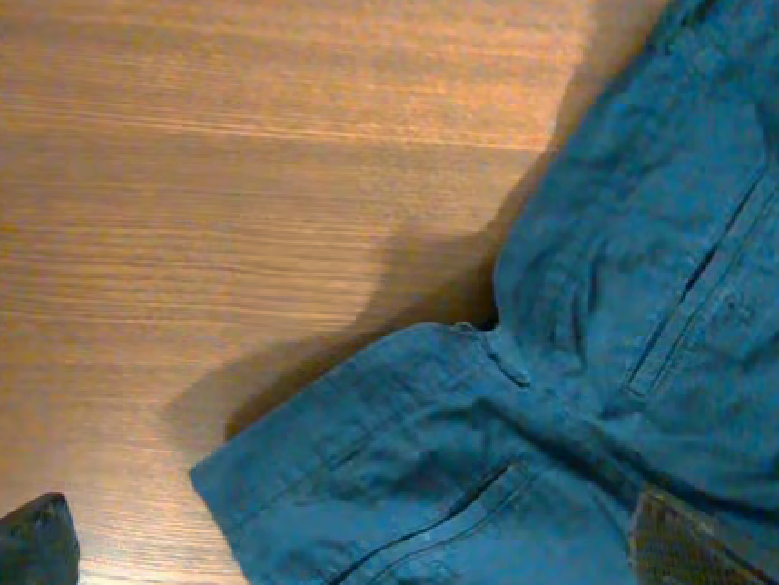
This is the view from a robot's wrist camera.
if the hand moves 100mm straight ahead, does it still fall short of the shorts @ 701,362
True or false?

True

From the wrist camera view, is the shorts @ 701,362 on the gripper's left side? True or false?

False

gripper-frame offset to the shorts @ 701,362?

Right 185mm / down 89mm / forward 202mm

